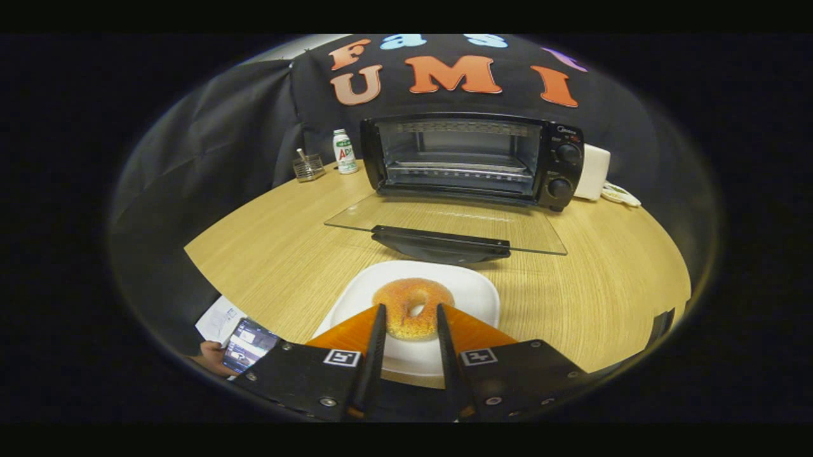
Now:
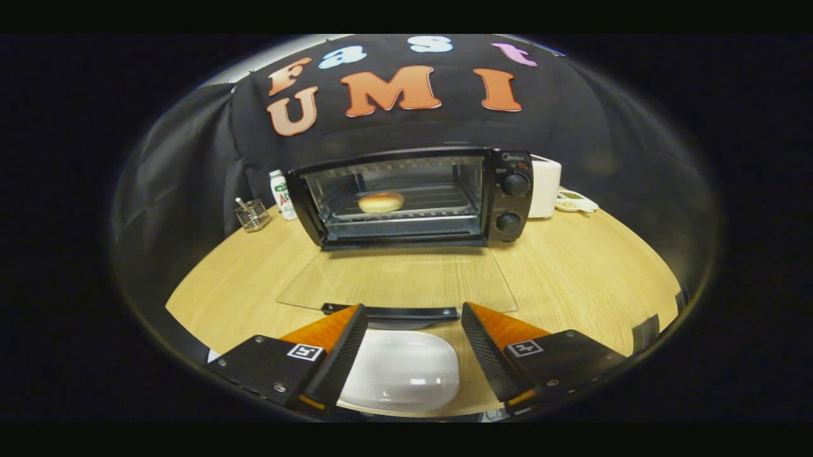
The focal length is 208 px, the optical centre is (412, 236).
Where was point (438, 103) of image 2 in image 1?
[499, 89]
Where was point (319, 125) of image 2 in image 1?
[383, 97]
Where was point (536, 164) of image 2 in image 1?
[587, 146]
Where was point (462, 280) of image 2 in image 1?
[510, 230]
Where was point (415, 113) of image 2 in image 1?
[476, 96]
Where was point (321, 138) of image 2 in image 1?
[383, 109]
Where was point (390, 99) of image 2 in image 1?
[453, 82]
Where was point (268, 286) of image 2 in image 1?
[315, 221]
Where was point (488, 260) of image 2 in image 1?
[536, 220]
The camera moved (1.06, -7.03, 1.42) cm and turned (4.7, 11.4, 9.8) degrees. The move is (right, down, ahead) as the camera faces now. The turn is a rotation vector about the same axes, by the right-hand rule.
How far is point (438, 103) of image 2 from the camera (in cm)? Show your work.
Match in image 1: (499, 89)
Lens distortion: too large to triangulate
Depth by eye ≈ 62.3 cm
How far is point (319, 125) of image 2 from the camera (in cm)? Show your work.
Match in image 1: (383, 97)
Lens distortion: too large to triangulate
Depth by eye ≈ 70.0 cm
